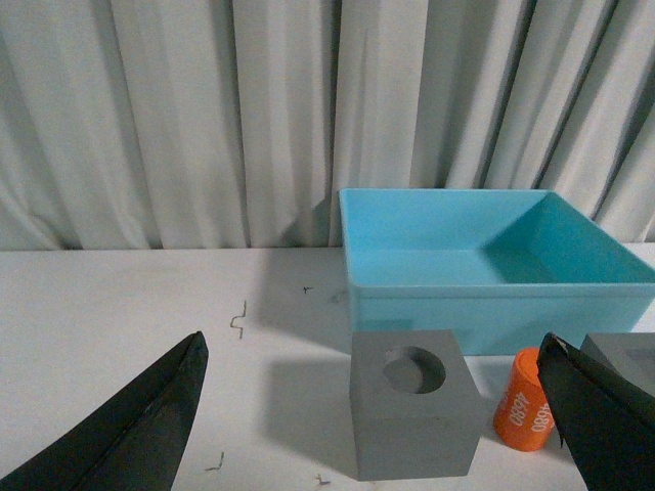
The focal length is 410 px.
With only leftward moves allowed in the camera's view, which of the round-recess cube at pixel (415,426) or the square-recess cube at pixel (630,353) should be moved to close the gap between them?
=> the square-recess cube
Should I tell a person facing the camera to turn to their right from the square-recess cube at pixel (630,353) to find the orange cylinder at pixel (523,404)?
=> yes
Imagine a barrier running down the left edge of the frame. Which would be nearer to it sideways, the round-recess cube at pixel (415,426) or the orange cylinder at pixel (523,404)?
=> the round-recess cube
